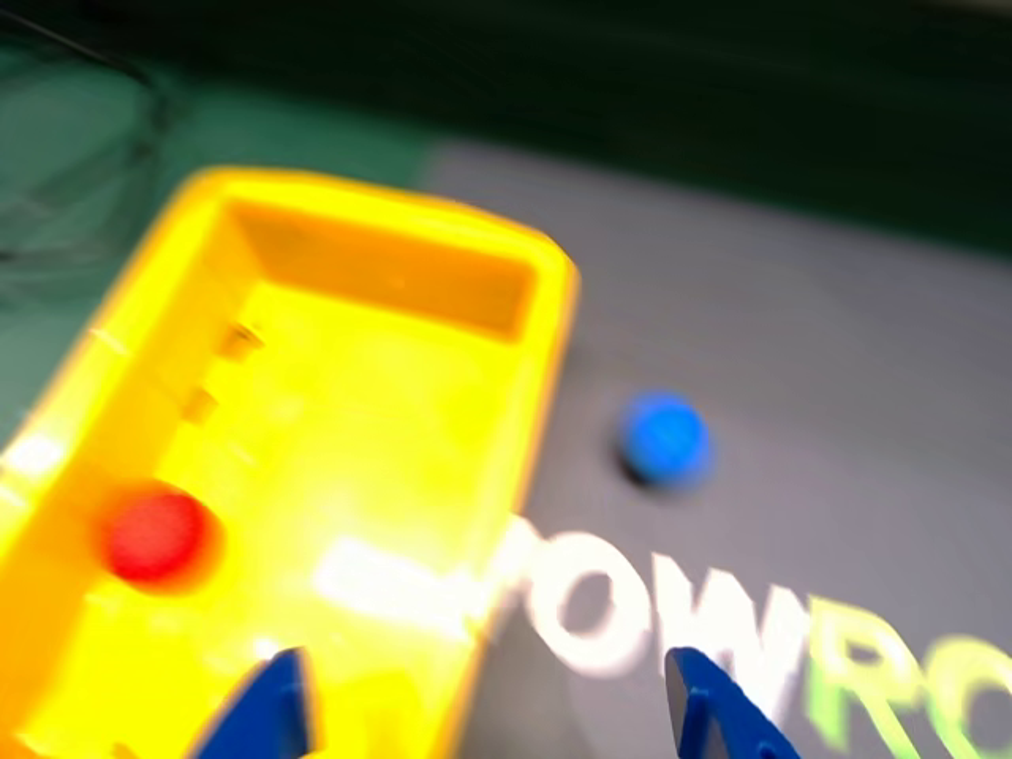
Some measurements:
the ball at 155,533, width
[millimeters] approximately 32 mm
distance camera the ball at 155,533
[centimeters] approximately 18.5 cm
